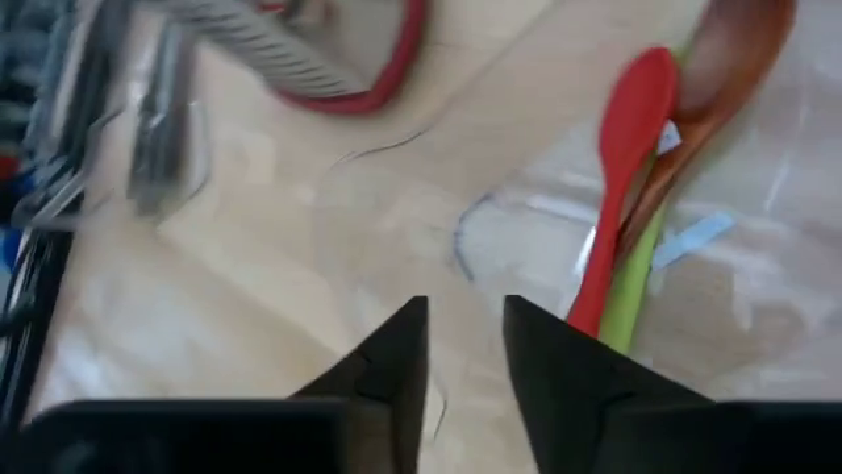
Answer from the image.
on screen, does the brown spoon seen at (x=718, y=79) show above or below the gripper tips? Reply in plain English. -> In the camera image, the brown spoon seen at (x=718, y=79) is above the gripper tips.
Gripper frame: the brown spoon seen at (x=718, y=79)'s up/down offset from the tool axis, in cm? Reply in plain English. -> Should be 5.7 centimeters up.
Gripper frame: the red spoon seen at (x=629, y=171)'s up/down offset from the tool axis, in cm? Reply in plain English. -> Should be 1.5 centimeters up.
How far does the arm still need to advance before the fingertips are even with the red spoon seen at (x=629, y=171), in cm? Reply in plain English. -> I'd say 10.4 centimeters.
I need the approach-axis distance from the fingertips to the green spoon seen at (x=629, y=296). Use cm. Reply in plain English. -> The green spoon seen at (x=629, y=296): 9.5 centimeters.
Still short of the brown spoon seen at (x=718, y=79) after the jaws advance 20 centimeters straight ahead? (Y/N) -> N.
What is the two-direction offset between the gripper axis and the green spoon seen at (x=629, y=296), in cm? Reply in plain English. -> Move 9.4 centimeters to the right and 4.7 centimeters down.
